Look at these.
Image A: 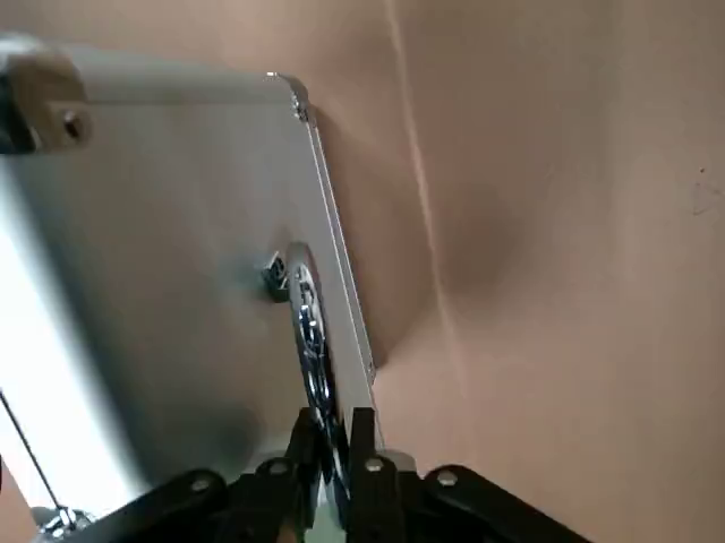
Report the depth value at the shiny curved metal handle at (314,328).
Around 138mm
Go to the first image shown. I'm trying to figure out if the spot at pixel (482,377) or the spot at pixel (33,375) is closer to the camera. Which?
The spot at pixel (33,375)
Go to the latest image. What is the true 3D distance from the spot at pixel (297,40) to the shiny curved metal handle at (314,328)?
Around 266mm
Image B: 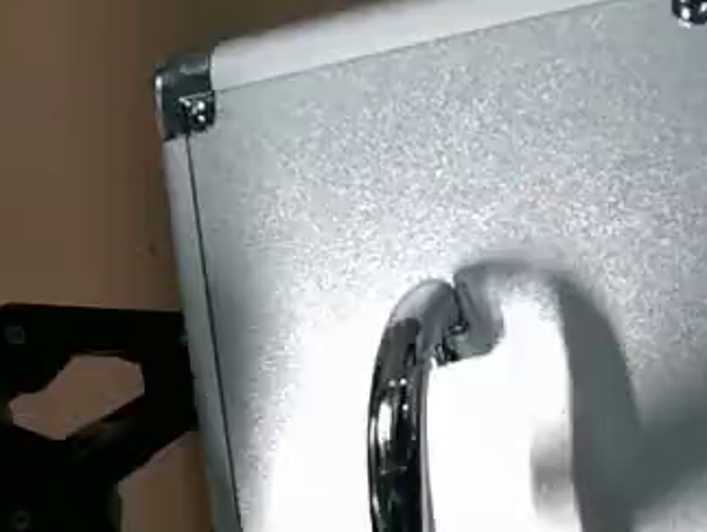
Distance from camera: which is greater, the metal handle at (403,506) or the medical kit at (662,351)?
The medical kit
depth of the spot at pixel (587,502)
Around 178mm
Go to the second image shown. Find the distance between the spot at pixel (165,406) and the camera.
Around 263mm
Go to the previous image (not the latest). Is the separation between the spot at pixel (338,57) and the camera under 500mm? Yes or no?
Yes
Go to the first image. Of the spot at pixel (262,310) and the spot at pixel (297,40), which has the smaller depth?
The spot at pixel (262,310)
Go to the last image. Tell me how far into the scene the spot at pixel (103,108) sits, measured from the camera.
Around 459mm
